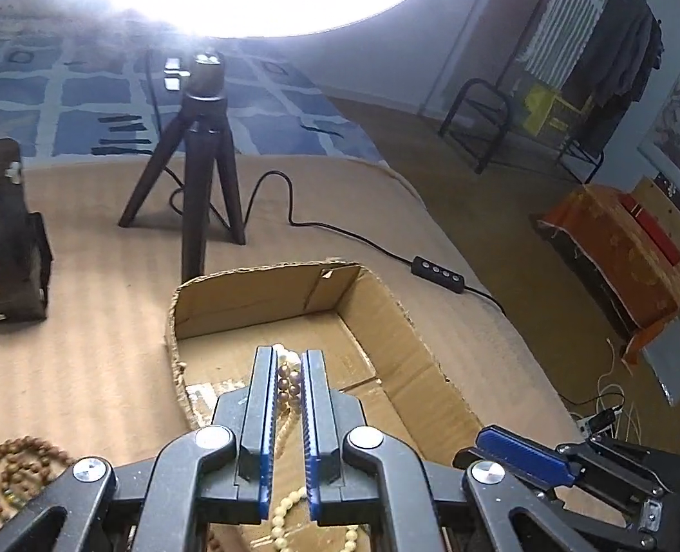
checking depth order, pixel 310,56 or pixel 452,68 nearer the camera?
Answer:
Pixel 310,56 is the nearer one.
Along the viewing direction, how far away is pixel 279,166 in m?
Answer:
It's 0.51 metres away.
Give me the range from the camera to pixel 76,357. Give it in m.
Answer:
Depth: 0.24 metres.
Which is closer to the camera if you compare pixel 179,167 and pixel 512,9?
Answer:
That would be pixel 179,167.
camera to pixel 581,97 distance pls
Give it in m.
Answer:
Roughly 1.88 metres.
